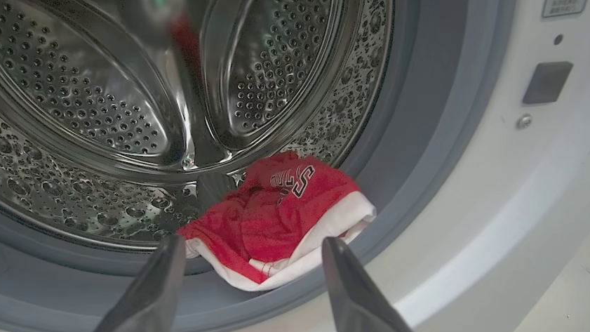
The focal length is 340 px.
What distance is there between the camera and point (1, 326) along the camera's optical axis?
0.180 metres

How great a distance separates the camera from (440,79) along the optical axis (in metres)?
0.181

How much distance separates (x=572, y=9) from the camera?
0.173m

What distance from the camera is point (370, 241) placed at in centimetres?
23.3

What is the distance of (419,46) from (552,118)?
92 millimetres

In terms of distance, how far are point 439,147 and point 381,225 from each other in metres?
0.061

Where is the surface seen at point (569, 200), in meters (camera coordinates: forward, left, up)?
(0.232, -0.177, -0.023)

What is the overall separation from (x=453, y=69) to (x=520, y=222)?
128 mm

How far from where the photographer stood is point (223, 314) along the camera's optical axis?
0.242 metres

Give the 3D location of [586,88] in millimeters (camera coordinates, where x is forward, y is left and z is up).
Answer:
(198, -155, 41)

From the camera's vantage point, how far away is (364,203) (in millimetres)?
209

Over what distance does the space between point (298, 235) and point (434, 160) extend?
95mm

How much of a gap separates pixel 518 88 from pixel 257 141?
0.393 metres

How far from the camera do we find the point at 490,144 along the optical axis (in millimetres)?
209

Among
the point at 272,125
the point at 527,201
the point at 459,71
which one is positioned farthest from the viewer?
the point at 272,125

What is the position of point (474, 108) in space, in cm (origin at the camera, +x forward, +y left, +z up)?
(18.9, -9.2, 2.9)

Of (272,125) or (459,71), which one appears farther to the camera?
(272,125)

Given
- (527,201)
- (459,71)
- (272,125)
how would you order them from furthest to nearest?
(272,125) → (527,201) → (459,71)

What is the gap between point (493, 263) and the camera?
260 millimetres

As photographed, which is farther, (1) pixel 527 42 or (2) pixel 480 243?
(2) pixel 480 243

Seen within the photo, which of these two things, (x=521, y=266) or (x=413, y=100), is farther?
(x=521, y=266)

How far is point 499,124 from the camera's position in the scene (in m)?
0.202

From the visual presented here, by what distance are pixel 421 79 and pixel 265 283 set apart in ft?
0.513
